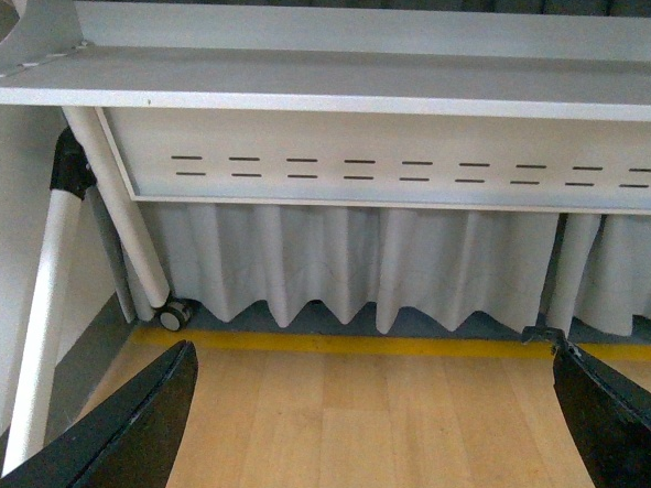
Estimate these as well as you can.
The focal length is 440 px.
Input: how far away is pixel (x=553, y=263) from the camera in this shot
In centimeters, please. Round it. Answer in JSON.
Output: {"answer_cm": 83}
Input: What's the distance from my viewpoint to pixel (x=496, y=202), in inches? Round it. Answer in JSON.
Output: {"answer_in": 29}
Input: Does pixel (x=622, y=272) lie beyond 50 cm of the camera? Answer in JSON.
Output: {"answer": true}
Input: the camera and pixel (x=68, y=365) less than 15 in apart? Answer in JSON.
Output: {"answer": false}
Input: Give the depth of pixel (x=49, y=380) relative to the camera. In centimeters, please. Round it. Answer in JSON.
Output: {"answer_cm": 57}
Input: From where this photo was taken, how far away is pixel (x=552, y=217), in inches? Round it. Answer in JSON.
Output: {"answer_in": 29}
